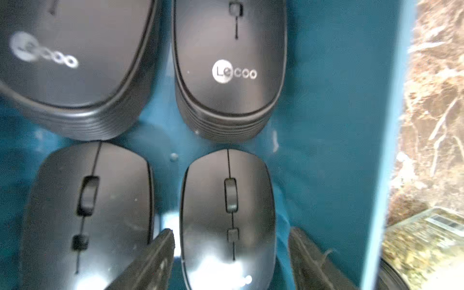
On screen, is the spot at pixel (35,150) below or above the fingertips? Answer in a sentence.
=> In the photo, the spot at pixel (35,150) is above the fingertips.
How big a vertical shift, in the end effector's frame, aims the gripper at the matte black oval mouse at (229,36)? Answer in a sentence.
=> The matte black oval mouse at (229,36) is 9.6 cm up.
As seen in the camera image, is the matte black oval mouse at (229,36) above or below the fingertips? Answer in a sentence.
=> In the camera image, the matte black oval mouse at (229,36) is above the fingertips.
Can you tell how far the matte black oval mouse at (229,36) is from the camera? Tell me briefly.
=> About 7.8 cm.
